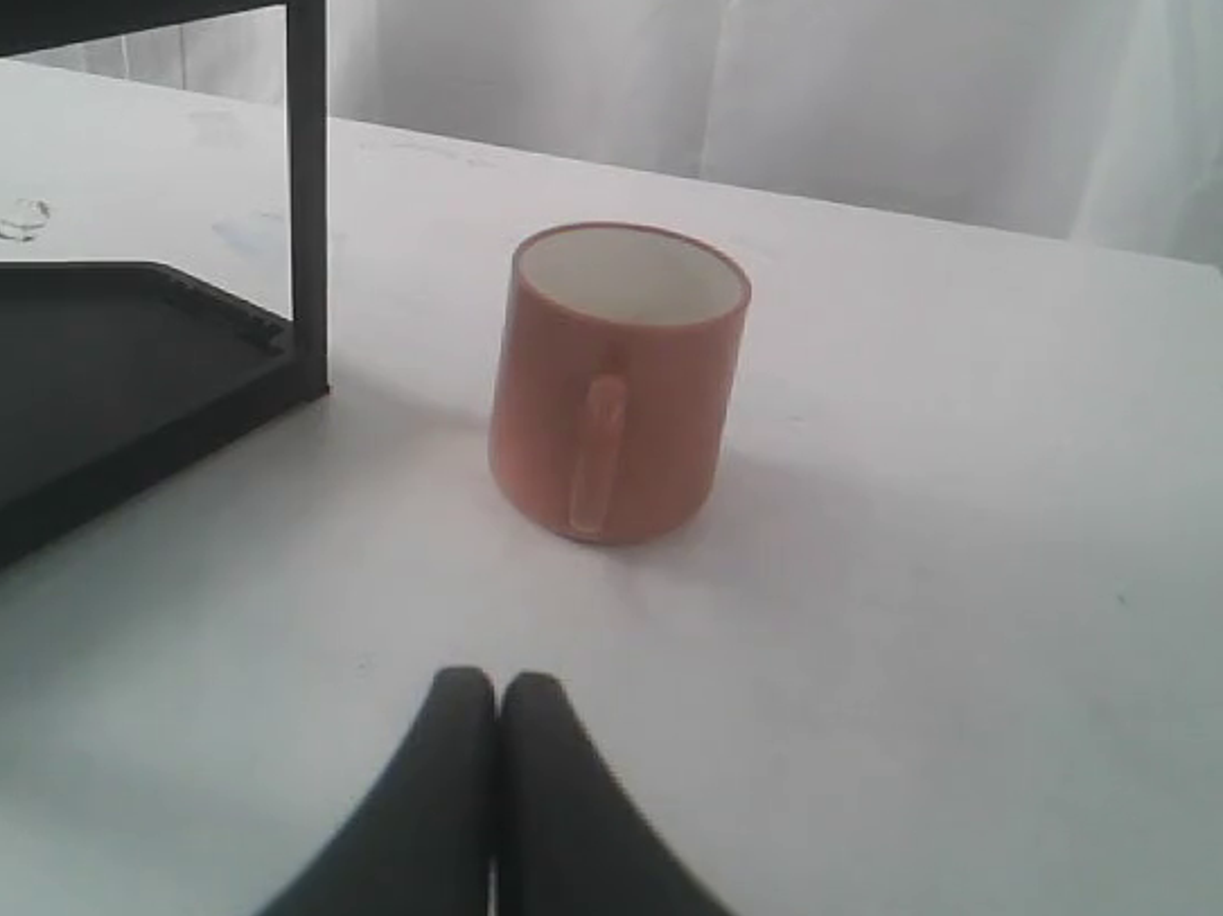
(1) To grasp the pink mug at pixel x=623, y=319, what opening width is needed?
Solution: I'd estimate 7.9 cm.
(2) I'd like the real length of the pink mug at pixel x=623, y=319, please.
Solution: Maybe 11.4 cm.
